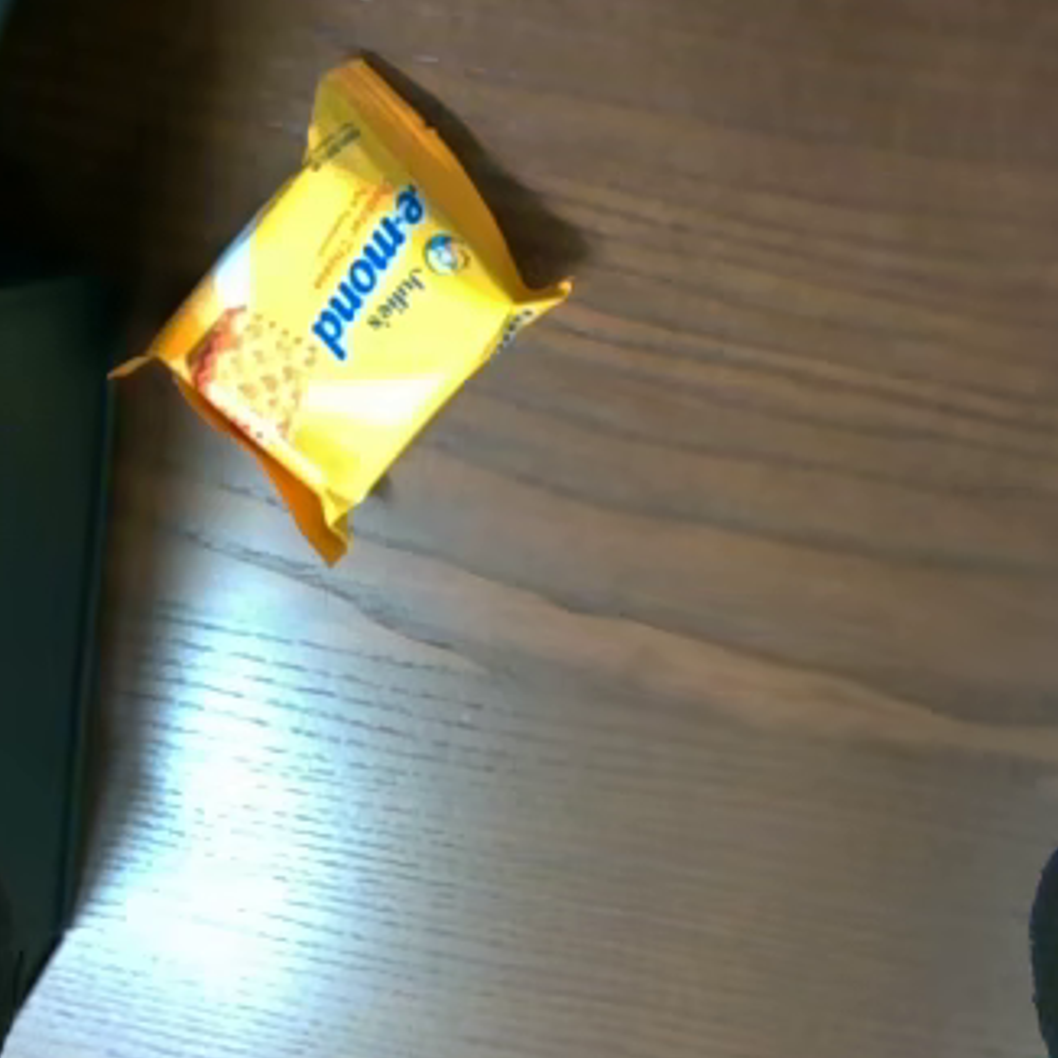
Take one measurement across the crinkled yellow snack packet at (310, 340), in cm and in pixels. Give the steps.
Actual span ≈ 6.9 cm
Endpoints: (230, 434), (459, 169)
Span in pixels = √((459 − 230)² + (434 − 169)²) = 350 px
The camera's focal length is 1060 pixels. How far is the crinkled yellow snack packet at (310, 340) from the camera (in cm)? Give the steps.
Depth = focal length × actual span / span in pixels = 1060 × 6.9 / 350 = 20.9 cm
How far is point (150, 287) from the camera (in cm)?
22.5
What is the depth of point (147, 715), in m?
0.258
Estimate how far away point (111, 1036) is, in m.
0.290
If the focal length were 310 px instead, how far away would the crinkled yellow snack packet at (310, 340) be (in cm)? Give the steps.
Depth = focal length × actual span / span in pixels = 310 × 6.9 / 350 = 6.1 cm
